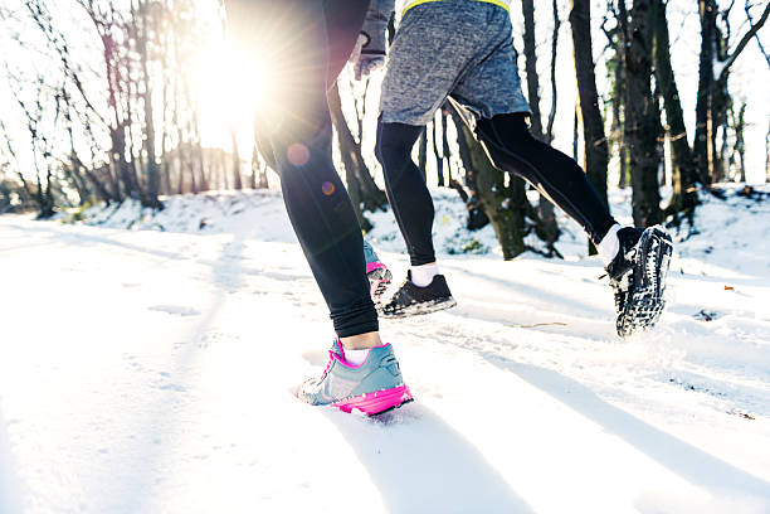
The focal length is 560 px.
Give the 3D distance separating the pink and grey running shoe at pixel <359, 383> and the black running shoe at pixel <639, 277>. ~0.82m
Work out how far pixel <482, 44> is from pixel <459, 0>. ~0.14m
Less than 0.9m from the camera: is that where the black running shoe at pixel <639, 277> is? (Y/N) N
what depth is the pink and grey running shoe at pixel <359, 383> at ~1.17m
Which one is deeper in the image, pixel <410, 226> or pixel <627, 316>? pixel <410, 226>
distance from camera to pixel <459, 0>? ~1.65m
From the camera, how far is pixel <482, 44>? ~1.69m
